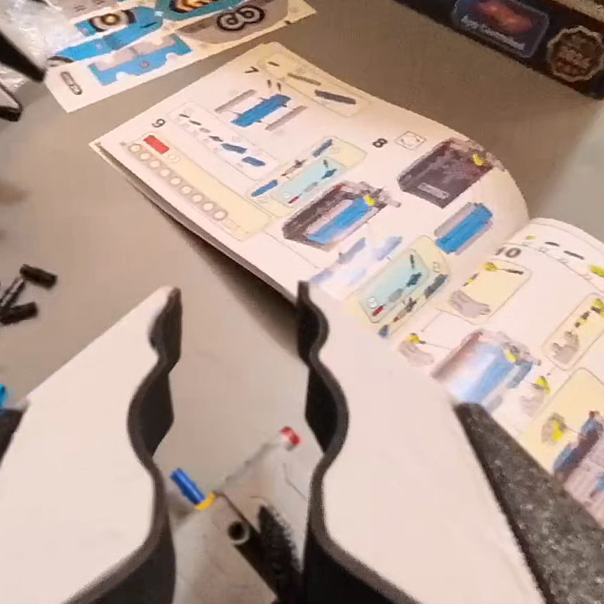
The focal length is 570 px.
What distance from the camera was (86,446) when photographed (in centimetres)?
8.1

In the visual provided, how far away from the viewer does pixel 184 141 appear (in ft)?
0.953

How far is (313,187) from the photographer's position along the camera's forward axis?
0.270m

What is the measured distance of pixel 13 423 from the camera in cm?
8.4

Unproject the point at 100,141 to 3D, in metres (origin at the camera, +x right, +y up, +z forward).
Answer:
(-0.105, 0.081, 0.290)

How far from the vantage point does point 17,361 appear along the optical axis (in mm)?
220

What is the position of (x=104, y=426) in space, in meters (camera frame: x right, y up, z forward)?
(-0.032, -0.020, 0.085)

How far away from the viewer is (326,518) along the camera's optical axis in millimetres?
73

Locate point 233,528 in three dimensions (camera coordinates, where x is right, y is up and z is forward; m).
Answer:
(-0.022, -0.070, 0.164)

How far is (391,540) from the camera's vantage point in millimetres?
70

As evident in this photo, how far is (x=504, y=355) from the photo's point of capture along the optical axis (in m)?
0.233

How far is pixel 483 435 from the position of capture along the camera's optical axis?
89mm
